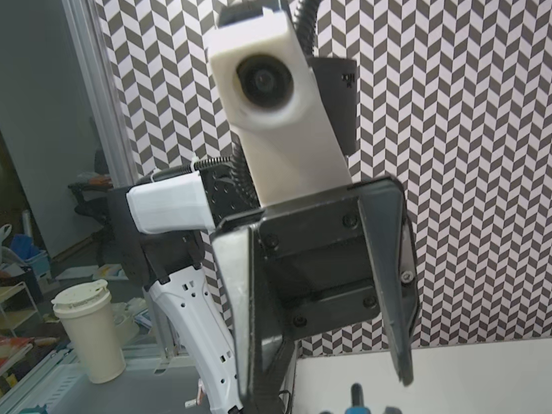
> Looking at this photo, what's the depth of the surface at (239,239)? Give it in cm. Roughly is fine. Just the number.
15
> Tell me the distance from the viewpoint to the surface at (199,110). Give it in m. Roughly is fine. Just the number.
0.70
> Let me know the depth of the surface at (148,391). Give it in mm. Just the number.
712
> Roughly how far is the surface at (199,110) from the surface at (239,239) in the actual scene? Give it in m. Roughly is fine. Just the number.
0.59
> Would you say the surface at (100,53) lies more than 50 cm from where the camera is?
Yes.
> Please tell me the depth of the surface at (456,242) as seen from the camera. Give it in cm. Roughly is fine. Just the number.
69
